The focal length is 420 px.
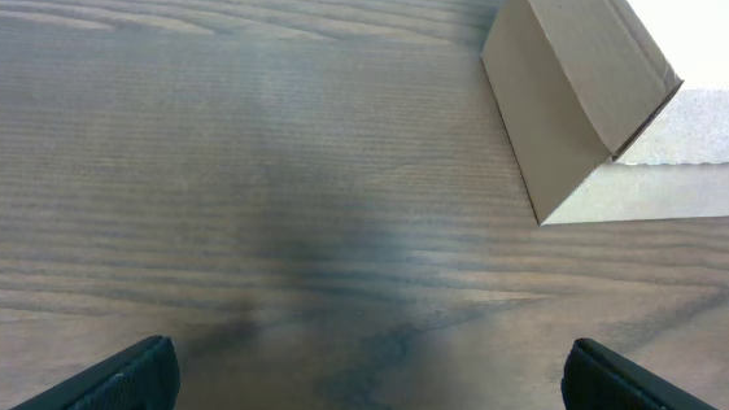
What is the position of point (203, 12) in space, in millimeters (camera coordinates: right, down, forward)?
(-106, -126, 278)

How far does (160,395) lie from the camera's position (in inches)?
3.60

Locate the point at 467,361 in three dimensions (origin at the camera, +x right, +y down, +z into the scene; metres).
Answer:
(0.045, 0.068, 0.182)

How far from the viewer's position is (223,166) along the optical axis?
0.219 meters

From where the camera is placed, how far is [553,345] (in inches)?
7.50

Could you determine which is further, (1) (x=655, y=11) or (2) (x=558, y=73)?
(2) (x=558, y=73)

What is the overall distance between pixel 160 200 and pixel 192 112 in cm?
5.8

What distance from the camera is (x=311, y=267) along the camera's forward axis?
19.6 centimetres

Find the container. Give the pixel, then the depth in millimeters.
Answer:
[572,95], 188 millimeters

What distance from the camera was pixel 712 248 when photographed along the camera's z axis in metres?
0.229

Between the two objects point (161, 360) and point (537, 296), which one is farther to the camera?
point (537, 296)

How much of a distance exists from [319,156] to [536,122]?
0.381ft

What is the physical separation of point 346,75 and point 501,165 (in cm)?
10.8

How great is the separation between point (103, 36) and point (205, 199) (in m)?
0.136

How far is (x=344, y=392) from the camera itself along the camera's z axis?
17.0 cm

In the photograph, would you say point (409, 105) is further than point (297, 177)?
Yes

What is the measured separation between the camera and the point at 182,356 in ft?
0.558

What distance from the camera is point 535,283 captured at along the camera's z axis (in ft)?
0.673
